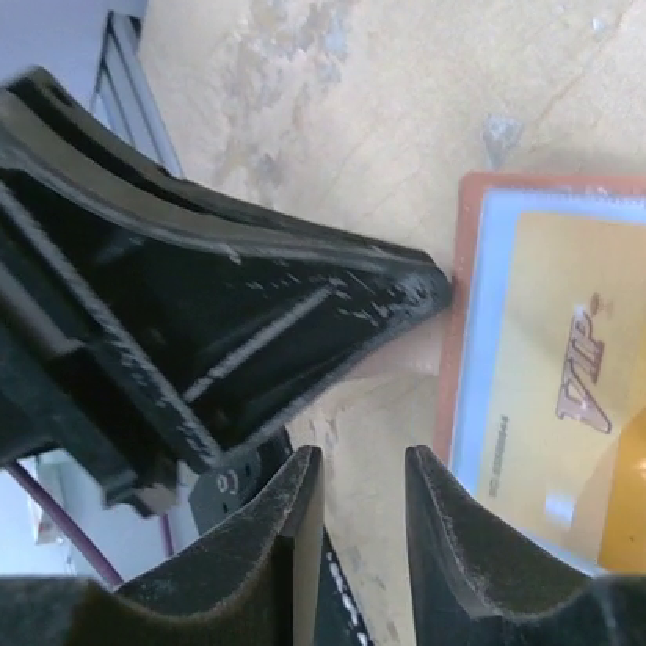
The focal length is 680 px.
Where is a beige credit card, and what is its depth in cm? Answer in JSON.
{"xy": [613, 281], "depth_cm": 17.7}
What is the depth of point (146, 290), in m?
0.165
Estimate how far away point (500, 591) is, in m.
0.071
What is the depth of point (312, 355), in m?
0.192
